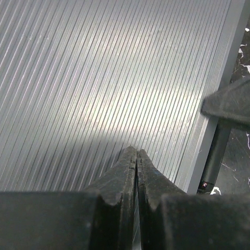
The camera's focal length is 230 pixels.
What's the 3D distance pixel (x=6, y=152) to pixel (x=45, y=151)? A rough figure will do. Answer in a sentence.
The estimated distance from pixel (x=45, y=151) to pixel (x=6, y=152) is 2 centimetres.
I'd like the distance from the camera to pixel (x=159, y=95). A rough figure will do. Answer in a sentence.
The camera sees pixel (x=159, y=95) at a depth of 15 centimetres.
what is distance of the case near (x=53, y=88) to the camera
A rough figure will do. Answer in a sentence.
Relative to the camera, the case near (x=53, y=88) sits at a depth of 15 centimetres.
the depth at pixel (x=45, y=151)? A rough figure will do. Answer in a sentence.
From the look of it, pixel (x=45, y=151) is 14 centimetres from the camera.
distance from camera to pixel (x=203, y=102)? A rough figure will do. Answer in a sentence.
The z-distance from the camera to pixel (x=203, y=102) is 16 centimetres.
